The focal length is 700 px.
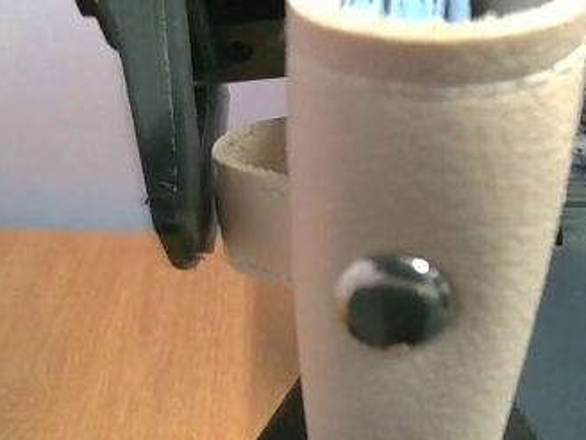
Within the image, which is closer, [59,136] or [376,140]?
[376,140]

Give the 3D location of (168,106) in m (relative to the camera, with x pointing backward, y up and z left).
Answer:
(-0.112, 0.018, 0.019)

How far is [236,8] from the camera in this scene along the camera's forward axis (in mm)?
168

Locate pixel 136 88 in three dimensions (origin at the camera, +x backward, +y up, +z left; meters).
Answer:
(-0.114, 0.021, 0.024)

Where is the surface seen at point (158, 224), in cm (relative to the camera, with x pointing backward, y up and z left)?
(-10.8, 0.0, 2.0)

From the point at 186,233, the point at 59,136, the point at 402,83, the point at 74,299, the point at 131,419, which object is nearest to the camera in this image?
the point at 402,83

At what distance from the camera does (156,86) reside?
0.113 m

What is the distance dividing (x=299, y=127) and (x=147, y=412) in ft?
1.770

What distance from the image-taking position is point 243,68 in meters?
0.181

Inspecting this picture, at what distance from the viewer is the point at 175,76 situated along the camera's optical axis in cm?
11.4

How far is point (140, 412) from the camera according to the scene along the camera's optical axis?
55.6 cm

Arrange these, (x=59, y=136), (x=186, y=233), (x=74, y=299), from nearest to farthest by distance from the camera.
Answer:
(x=186, y=233) < (x=74, y=299) < (x=59, y=136)

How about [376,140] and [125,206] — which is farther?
[125,206]

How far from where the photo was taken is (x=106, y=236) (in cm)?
76.7

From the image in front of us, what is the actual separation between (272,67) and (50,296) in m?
0.546

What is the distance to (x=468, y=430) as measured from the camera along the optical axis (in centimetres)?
5.5

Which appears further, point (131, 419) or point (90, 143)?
point (90, 143)

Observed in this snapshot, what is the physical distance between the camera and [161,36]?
115 mm

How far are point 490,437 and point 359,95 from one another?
0.031 meters

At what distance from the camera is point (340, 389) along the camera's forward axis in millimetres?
55

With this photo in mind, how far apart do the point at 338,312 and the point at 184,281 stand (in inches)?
26.05
